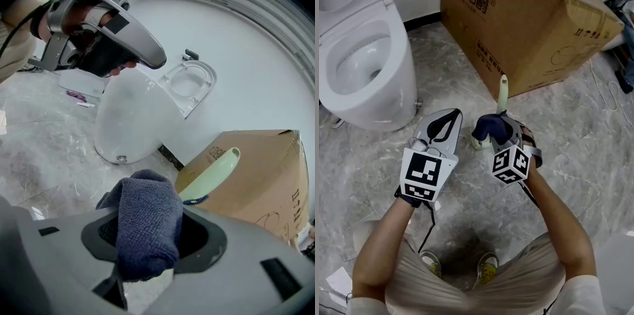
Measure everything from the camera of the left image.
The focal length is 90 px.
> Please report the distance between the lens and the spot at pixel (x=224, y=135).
66.3 centimetres
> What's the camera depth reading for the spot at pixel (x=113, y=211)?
7.6 centimetres
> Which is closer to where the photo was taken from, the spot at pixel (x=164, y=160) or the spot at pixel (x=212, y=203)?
the spot at pixel (x=212, y=203)
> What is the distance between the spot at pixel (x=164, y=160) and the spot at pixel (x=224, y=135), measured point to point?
62.3 centimetres
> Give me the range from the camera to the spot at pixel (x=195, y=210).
8.0 centimetres
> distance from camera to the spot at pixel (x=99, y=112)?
32.3 centimetres
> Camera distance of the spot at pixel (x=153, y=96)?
27.5 centimetres
